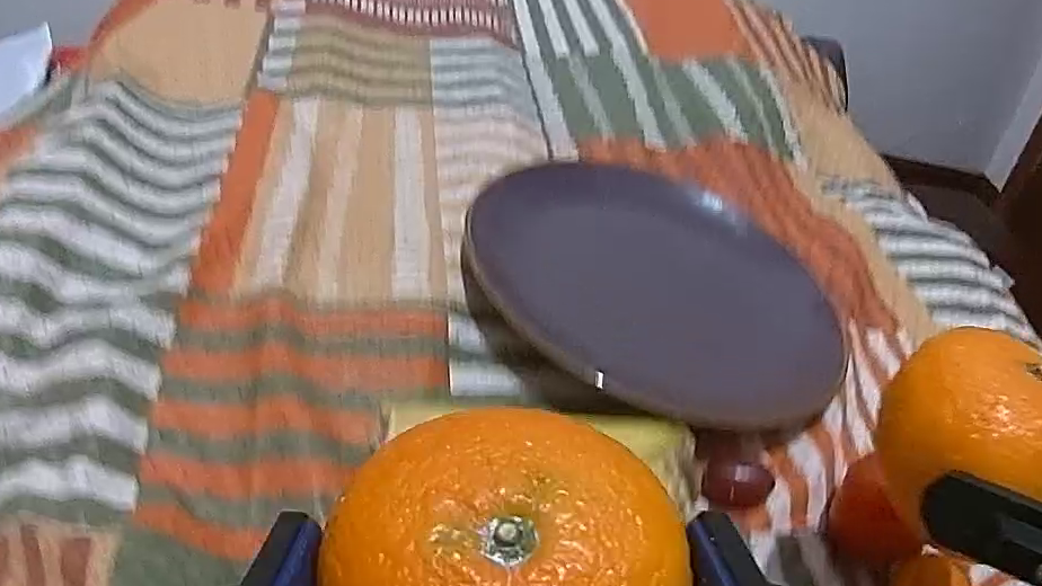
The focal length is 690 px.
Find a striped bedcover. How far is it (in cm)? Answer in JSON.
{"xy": [56, 365], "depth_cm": 22.4}
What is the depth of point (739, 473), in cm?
24.9
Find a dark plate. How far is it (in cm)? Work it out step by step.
Location: (646, 284)
Endpoints: (474, 204), (842, 381)
Span in pixels = sqrt((842 - 474)**2 + (381 - 204)**2) = 408 px
True span ~ 19.2 cm
Depth = focal length * true span / span in pixels = 690 * 19.2 / 408 = 32.5 cm
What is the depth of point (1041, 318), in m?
1.507
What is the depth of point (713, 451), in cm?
27.2
